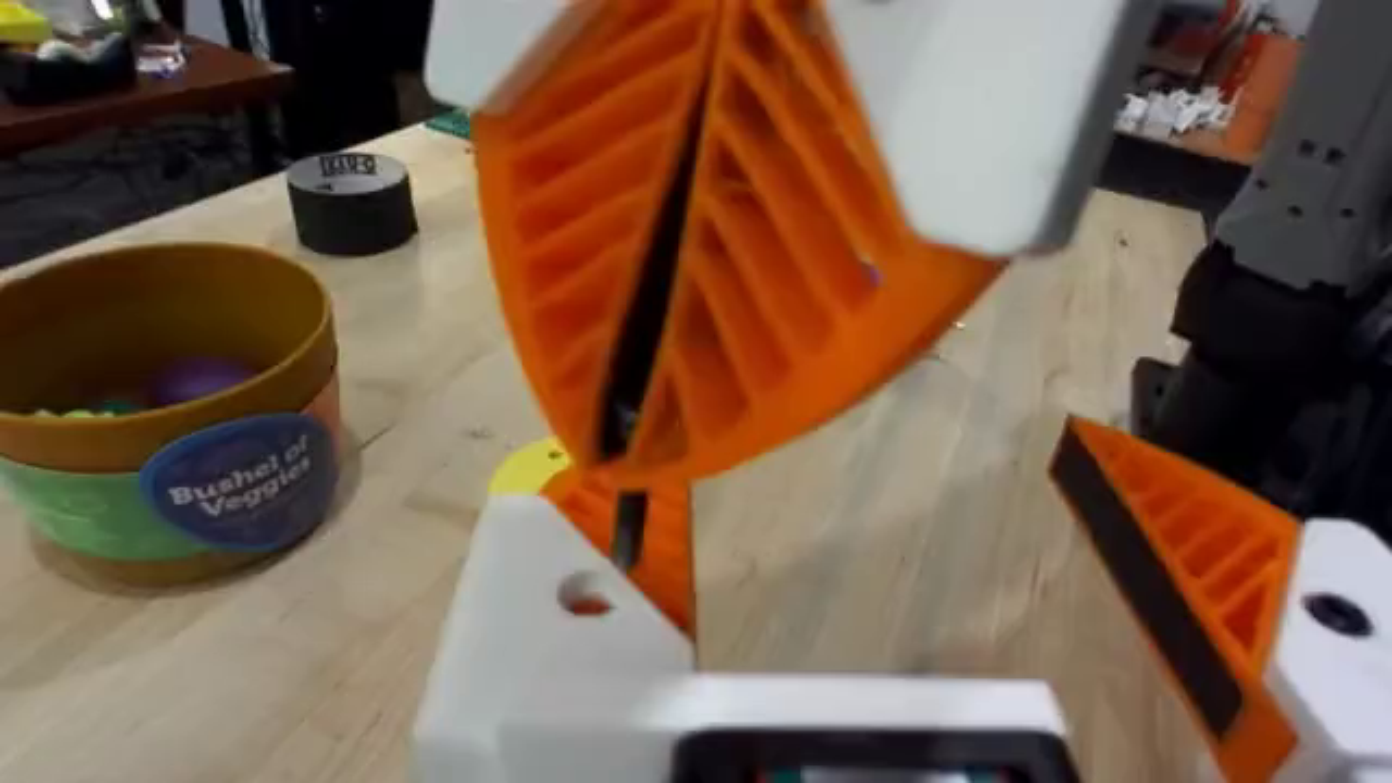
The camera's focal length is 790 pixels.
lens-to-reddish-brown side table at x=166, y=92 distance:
119.7 cm.
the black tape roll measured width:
8.6 cm.
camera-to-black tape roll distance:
57.2 cm.
